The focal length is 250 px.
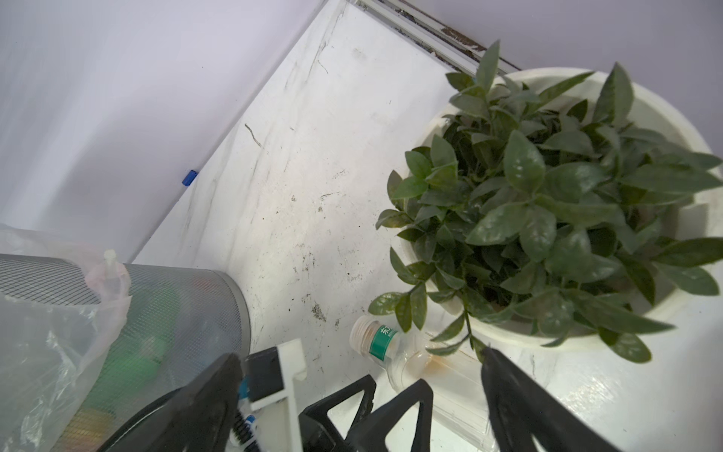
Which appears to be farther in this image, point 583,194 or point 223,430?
point 583,194

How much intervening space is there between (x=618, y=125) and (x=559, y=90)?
3.2 centimetres

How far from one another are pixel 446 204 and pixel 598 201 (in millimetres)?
63

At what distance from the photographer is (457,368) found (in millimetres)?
281

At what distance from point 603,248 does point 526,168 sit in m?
0.062

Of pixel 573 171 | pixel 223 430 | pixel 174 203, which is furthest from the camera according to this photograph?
pixel 174 203

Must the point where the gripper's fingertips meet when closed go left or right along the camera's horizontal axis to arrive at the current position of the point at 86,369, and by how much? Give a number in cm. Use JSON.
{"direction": "left", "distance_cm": 22.0}

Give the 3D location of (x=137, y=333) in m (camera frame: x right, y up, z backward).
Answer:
(-0.233, -0.114, -0.269)

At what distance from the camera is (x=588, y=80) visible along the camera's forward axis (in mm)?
149

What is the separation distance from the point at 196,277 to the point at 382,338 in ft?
0.952

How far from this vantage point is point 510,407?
0.256 ft

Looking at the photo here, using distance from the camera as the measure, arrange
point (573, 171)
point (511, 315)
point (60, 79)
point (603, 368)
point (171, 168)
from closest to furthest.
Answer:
1. point (573, 171)
2. point (511, 315)
3. point (603, 368)
4. point (60, 79)
5. point (171, 168)

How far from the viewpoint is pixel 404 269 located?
142 mm

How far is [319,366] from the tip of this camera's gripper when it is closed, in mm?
294

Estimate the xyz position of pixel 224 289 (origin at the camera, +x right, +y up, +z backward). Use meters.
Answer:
(-0.210, -0.105, -0.402)

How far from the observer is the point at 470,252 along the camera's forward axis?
15.9cm

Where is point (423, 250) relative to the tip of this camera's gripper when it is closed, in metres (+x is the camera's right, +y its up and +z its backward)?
(0.042, 0.032, -0.063)

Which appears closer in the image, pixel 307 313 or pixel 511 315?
pixel 511 315

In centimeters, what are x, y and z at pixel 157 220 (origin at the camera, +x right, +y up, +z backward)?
(-45.8, -0.3, -58.0)

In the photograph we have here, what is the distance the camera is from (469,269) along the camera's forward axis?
0.498 ft

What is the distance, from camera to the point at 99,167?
1.469 feet

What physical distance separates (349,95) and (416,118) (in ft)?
0.395

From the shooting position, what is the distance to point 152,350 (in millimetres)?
277

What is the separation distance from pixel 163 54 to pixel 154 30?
31 mm

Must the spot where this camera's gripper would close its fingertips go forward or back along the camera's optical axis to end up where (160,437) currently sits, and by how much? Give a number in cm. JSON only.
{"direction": "back", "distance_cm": 3.5}

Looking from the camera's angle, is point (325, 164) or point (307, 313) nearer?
point (307, 313)

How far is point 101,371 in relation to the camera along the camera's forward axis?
23.4 cm
